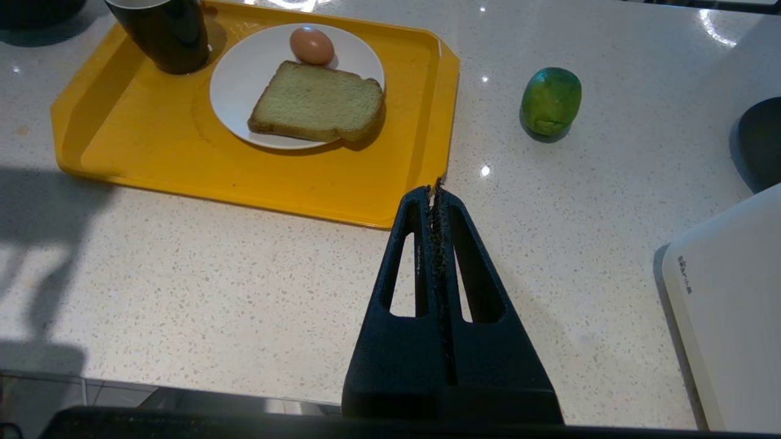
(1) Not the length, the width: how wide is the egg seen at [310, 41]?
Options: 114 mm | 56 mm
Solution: 56 mm
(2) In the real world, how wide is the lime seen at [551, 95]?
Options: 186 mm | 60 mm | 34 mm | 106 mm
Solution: 60 mm
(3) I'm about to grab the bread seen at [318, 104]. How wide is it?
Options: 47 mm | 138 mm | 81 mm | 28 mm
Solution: 138 mm
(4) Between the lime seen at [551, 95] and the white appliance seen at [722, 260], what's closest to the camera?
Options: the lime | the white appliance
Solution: the white appliance
